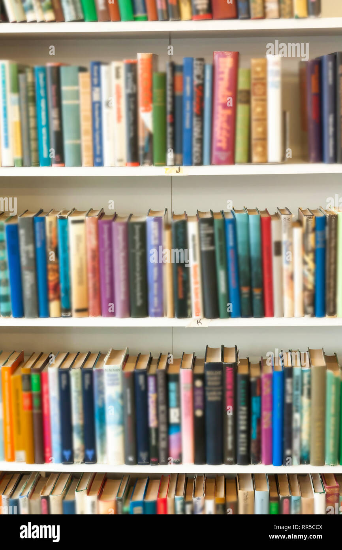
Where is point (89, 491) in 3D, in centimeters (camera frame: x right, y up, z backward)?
(-23, -60, -148)

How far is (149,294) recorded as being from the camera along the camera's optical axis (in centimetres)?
135

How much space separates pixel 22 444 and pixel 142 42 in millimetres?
1137

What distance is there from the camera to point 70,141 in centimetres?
129

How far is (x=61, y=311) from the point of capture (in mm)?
1377

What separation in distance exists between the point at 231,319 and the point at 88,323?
37cm

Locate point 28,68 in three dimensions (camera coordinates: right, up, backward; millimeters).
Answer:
(-344, 497, -1274)

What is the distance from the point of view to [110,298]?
1.36 m

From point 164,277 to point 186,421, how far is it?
1.28ft

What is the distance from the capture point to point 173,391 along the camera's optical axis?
1395 mm

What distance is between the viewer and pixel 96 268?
53.0 inches

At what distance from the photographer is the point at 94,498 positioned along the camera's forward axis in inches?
57.2

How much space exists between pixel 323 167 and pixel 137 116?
46cm

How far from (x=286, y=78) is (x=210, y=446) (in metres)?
1.00

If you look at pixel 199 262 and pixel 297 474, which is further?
pixel 297 474

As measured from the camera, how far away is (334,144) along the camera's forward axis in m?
1.26

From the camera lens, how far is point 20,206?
1552 millimetres

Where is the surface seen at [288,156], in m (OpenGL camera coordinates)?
(0.31, 0.31, -1.38)

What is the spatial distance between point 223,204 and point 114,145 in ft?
1.28
